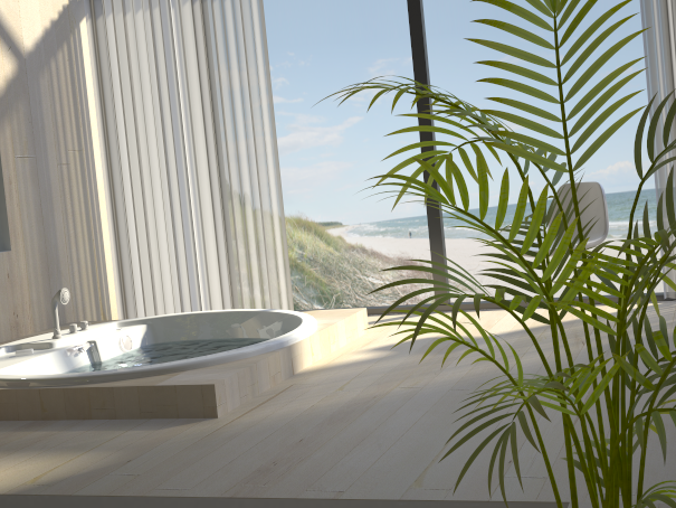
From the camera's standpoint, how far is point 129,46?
19.6ft

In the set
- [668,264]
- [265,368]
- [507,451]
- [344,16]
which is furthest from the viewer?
[344,16]

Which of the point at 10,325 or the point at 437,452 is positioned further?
the point at 10,325

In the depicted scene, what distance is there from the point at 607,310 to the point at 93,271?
9.97 feet

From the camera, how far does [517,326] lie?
487 centimetres

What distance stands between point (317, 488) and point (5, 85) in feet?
11.7

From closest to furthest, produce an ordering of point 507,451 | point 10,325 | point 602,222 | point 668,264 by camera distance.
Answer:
point 668,264 < point 507,451 < point 602,222 < point 10,325

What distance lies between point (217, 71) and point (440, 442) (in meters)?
3.41

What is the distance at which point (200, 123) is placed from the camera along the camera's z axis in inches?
233

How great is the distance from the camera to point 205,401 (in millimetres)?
3668

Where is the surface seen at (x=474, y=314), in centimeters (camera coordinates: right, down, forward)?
(74, 33, 535)

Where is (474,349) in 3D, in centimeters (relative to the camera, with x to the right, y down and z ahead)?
(23, 16, 165)

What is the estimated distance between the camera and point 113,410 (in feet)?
12.5

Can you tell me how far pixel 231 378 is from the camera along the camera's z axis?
148 inches

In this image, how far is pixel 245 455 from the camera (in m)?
3.13

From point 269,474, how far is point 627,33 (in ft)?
43.7

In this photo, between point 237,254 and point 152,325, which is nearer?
point 152,325

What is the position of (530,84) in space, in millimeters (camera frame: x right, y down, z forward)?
(3014, -2656, 15269)

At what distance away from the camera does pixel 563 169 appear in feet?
5.03

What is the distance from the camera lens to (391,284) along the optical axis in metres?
1.51

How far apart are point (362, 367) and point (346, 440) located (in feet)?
3.65

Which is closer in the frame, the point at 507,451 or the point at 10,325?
the point at 507,451

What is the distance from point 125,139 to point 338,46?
970 cm
